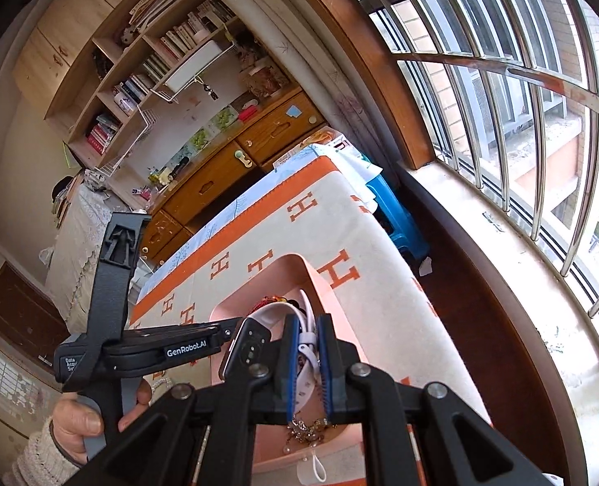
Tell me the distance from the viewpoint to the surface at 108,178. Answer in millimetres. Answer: About 1152mm
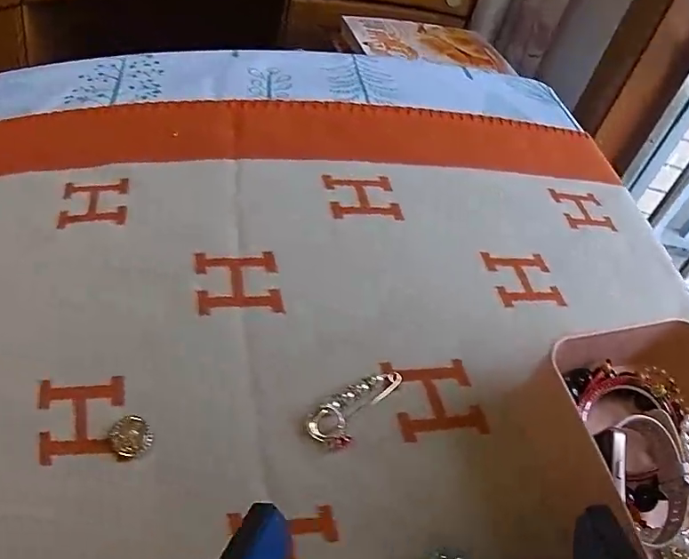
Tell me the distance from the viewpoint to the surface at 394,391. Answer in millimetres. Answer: About 264mm
